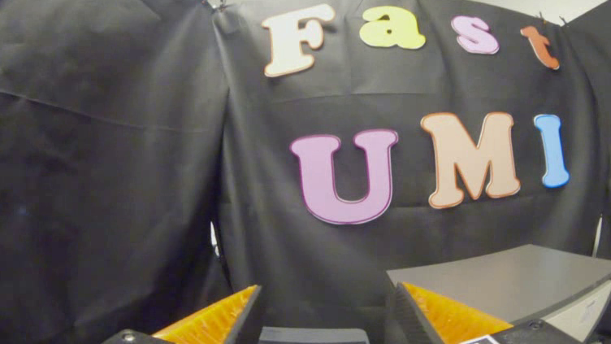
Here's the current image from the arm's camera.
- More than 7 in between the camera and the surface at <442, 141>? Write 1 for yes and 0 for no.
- 1
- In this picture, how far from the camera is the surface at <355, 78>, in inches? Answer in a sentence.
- The surface at <355, 78> has a depth from the camera of 19.5 in.
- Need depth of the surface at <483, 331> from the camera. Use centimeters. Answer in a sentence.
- The surface at <483, 331> has a depth from the camera of 6.6 cm.
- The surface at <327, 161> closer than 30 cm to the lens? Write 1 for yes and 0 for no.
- 0
